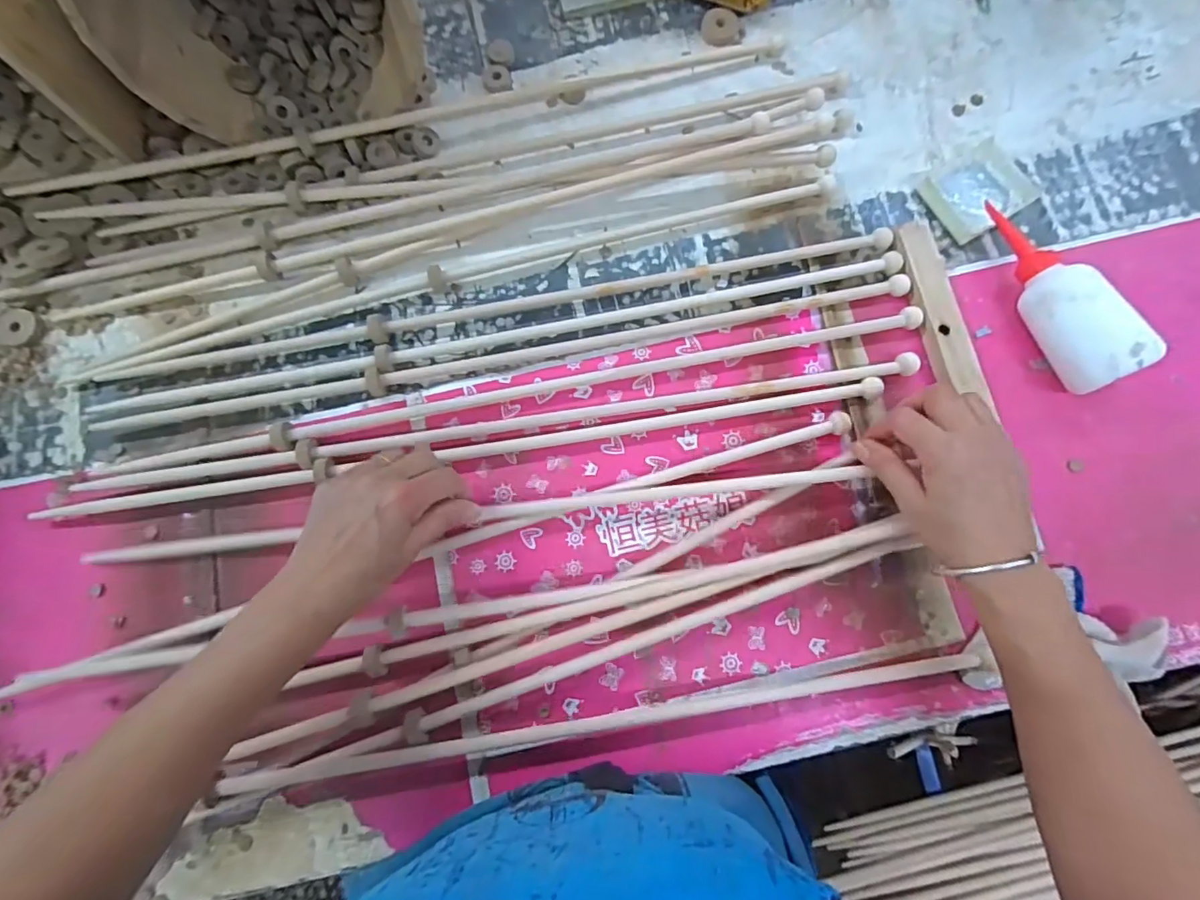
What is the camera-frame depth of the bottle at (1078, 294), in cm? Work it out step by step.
Opposite edges: (984, 202), (1138, 371)
True span parallel to the image plane ≈ 19.2 cm
Span in pixels = √((1138 - 984)² + (371 - 202)²) = 229 px
Focal length ≈ 540 px
Depth = focal length · true span / span in pixels = 540 · 19.2 / 229 = 45.3 cm
